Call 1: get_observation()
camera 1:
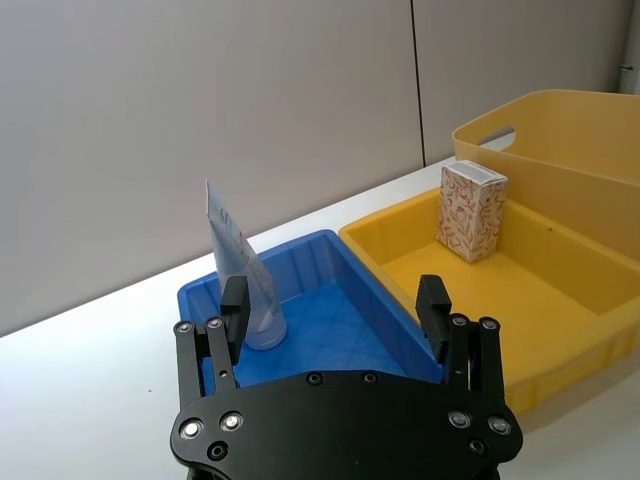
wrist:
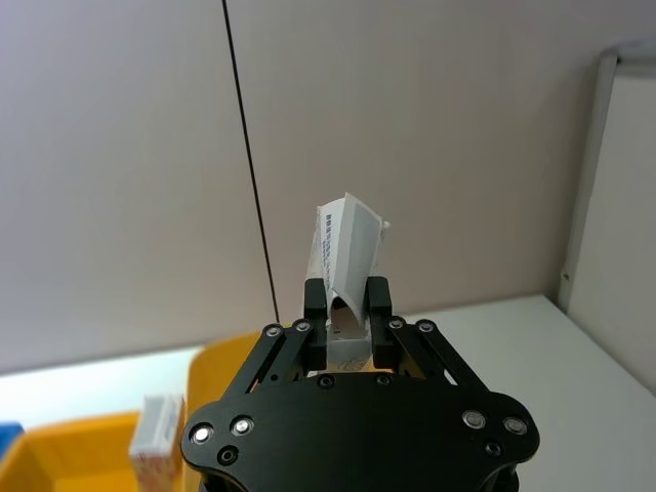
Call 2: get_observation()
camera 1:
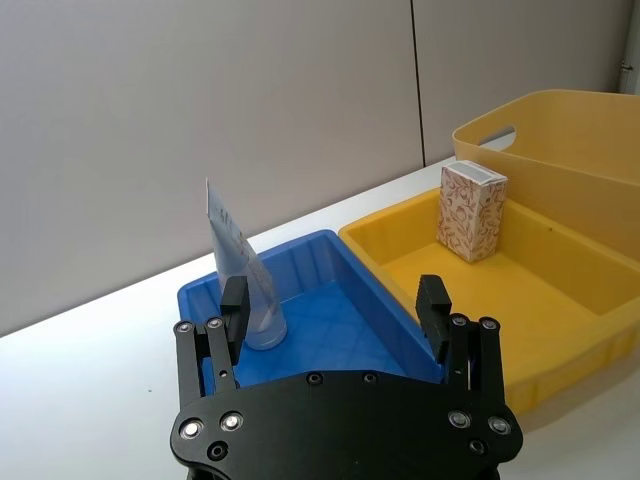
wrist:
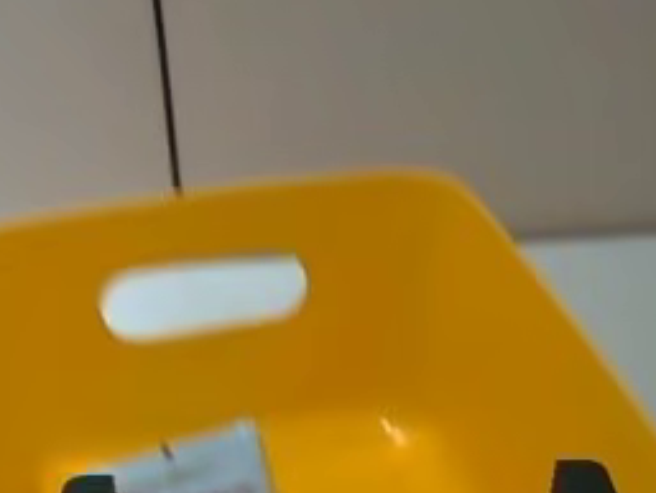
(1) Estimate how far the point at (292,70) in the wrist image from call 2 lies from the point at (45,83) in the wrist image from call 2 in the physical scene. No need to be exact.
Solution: 114 mm
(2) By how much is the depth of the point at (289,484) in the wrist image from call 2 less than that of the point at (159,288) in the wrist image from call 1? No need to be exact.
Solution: 133 mm
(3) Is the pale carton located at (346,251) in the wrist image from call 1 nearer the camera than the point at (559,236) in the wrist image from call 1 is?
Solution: yes
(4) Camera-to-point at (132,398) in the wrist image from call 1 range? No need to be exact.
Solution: 500 mm
